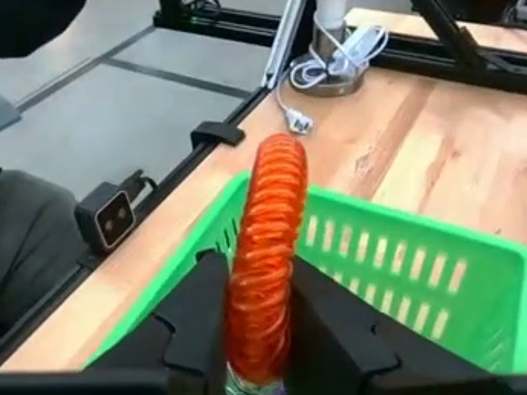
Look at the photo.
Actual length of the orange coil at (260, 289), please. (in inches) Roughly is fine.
2 in
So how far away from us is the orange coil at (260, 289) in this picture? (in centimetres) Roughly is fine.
8 cm
